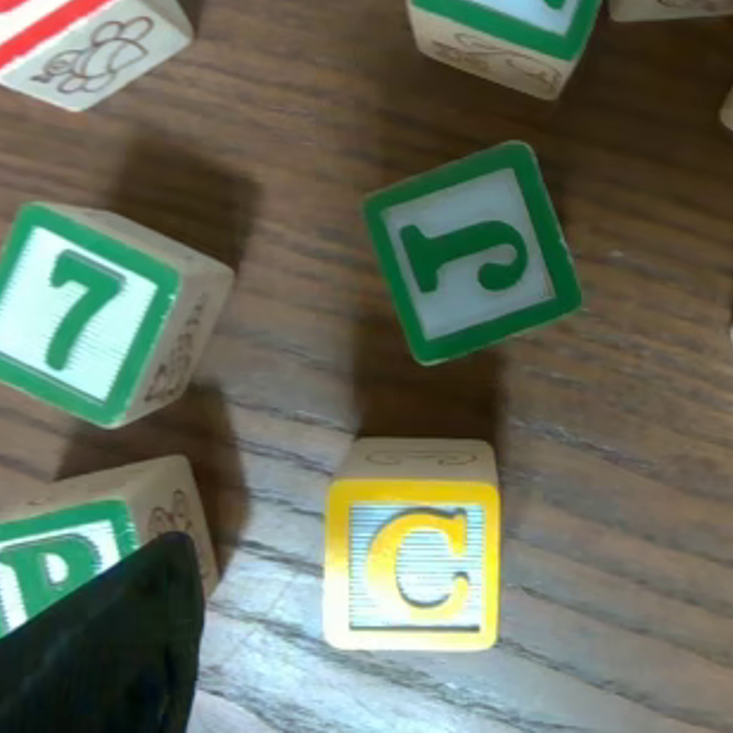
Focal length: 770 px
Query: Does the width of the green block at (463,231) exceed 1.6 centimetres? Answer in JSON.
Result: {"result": true}
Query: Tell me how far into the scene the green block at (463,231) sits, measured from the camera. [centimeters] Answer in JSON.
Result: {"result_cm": 12.5}
